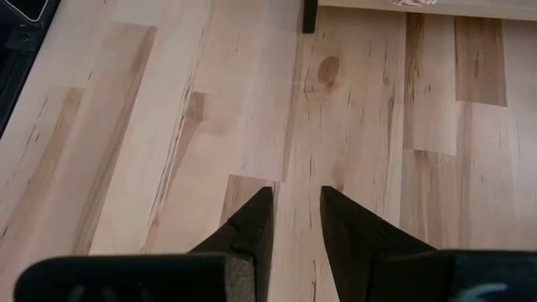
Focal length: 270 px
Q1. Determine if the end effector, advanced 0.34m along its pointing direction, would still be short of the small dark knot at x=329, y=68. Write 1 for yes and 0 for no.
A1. 0

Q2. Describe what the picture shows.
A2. A black two-fingered gripper is held over a pale wood-plank surface with darker streaks and knots, with dark objects and a pale ledge partly visible along the top edge.

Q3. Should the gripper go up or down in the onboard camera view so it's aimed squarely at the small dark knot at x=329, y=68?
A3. Up from the camera's view.

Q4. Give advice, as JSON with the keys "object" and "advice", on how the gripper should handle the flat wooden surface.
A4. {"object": "flat wooden surface", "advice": "Approach slowly and avoid pressing or dragging the fingertips across it, so the wood isn't scratched."}

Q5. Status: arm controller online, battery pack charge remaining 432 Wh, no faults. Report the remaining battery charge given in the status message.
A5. The remaining battery charge is 432 Wh.

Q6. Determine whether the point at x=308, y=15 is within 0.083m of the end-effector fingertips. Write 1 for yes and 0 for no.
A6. 0

